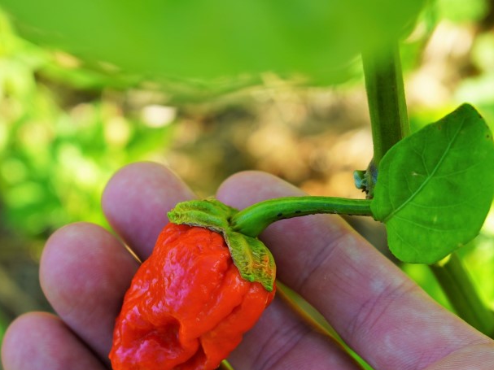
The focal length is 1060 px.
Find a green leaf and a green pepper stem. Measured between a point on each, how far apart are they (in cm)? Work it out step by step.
Green leaf: at (436, 187), depth ≈ 23.9 cm
Green pepper stem: at (292, 211), depth ≈ 26.8 cm
Gap in the image plane ≈ 3.0 cm
Depth gap = 26.8 − 23.9 = 2.9 cm
Distance = √(gap in the image plane² + depth gap²) = √(3.0² + 2.9²) = 4.2 cm
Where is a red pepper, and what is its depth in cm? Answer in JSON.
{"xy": [185, 310], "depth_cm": 28.2}
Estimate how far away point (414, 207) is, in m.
0.24
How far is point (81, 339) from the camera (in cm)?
35.6
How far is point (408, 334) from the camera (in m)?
0.32
